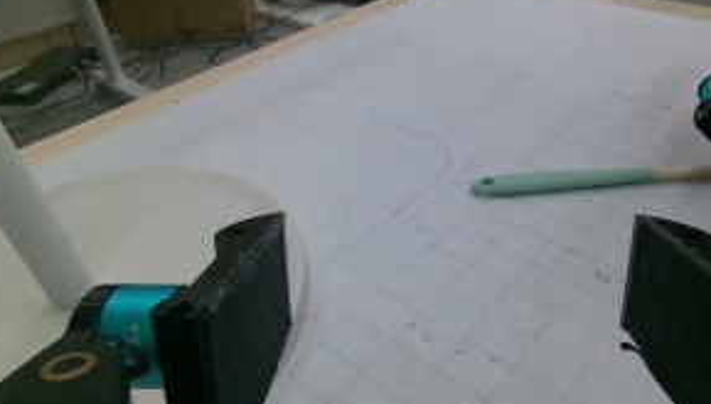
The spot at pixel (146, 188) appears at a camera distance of 32.0 centimetres.
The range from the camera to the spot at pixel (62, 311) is 24.7 centimetres.
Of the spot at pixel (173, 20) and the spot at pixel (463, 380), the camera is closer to the spot at pixel (463, 380).
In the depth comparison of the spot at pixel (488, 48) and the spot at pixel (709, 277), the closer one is the spot at pixel (709, 277).
